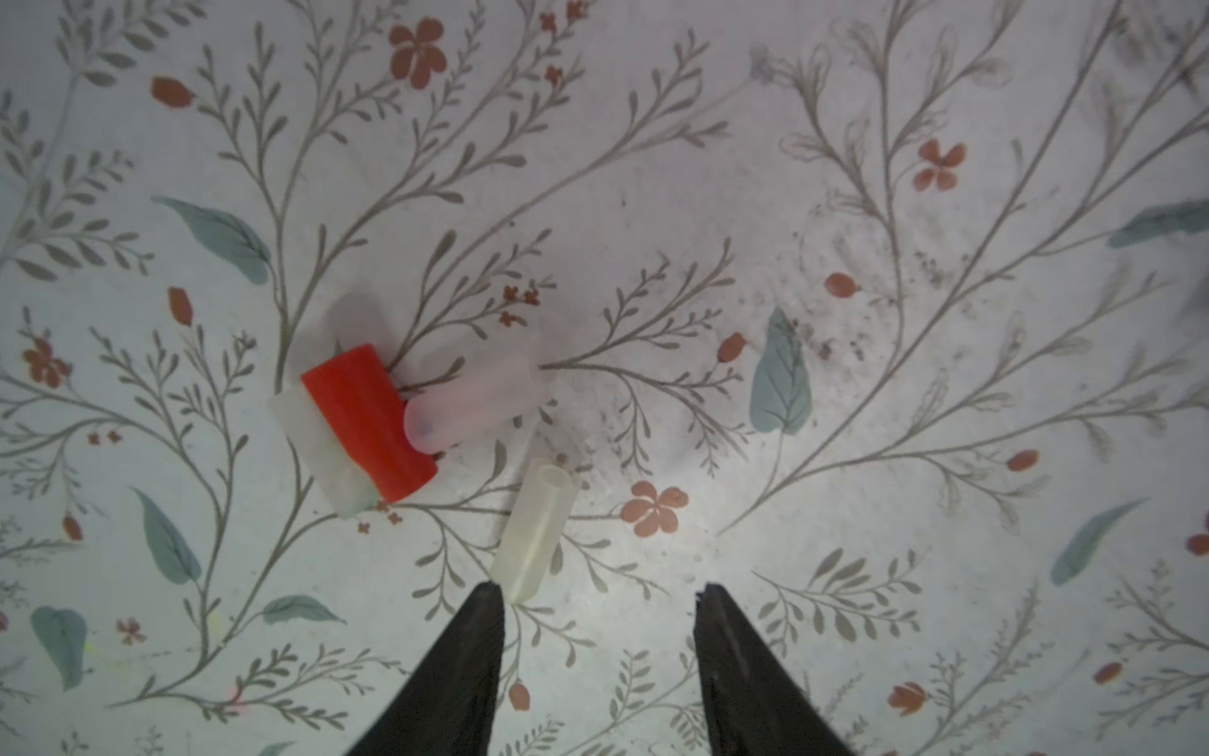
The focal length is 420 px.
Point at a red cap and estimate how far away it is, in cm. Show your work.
Pixel: (350, 387)
Edge pixels: (334, 358), (410, 492)
Size in the image = √((410 - 334)² + (492 - 358)²) = 154 px
True size ≈ 3.7 cm
Depth = focal length × true size / size in the image = 420 × 3.7 / 154 = 10.1 cm
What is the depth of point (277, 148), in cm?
10.7
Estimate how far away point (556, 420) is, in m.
0.12
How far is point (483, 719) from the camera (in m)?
0.08
